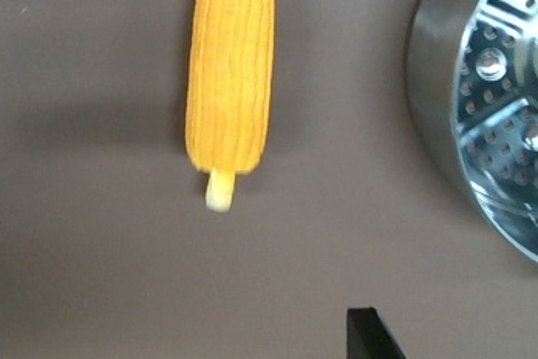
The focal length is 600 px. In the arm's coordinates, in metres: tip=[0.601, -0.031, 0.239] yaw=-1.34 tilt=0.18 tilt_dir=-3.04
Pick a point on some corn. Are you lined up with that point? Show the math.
Corn: pixel (228, 115)
Going straight down, the gripper lands at: (197, 107)
Gap right in the picture ≈ 0.018 m
Gap up in the picture ≈ -0.003 m
Picture right, in the arm's axes = (cos(yaw), sin(yaw)) = (cos(-1.34), sin(-1.34)) = (0.229, -0.973)
Picture up, in the arm's axes = (-sin(yaw), cos(yaw)) = (0.973, 0.229)
Move = gap right · picture right + gap up · picture up = 0.018 · (0.229, -0.973) + (-0.003) · (0.973, 0.229) = (0.001, -0.018) m
Target = tip + move = (0.601, -0.031) + (0.001, -0.018) = (0.602, -0.049) m
Distance to move = √(0.001² + (-0.018)²) = 0.018 m
Lined up (within 0.02 m)? 0.018 < 0.02, so yes
